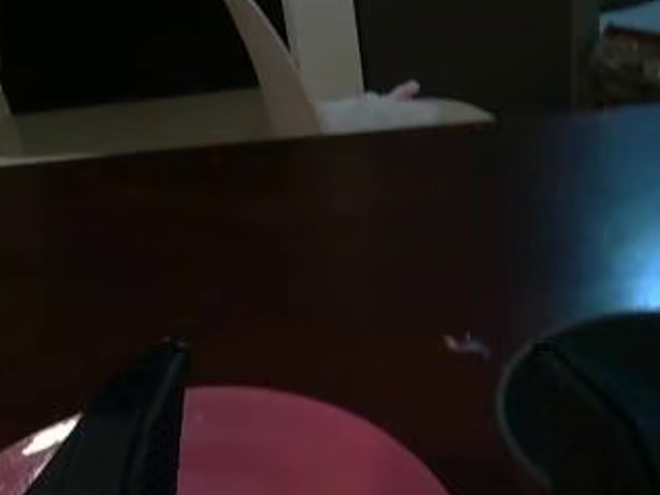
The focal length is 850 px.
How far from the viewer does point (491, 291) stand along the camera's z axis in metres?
0.398

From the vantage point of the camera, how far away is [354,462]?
29.4 cm

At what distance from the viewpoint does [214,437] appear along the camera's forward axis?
12.62 inches

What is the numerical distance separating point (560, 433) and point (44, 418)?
0.968 ft

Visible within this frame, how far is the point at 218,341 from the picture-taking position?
1.276ft

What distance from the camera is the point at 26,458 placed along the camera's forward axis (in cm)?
31.6

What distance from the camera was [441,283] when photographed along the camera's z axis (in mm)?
409

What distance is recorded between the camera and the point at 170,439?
95 millimetres

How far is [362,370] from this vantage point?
0.353 metres

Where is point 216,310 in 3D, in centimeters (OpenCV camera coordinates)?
(-5.6, 3.1, 41.4)

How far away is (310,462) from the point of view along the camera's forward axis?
30.0 centimetres

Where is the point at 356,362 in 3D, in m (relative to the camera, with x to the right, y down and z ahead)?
(0.010, 0.049, 0.360)

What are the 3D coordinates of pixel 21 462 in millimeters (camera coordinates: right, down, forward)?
(-117, 82, 315)
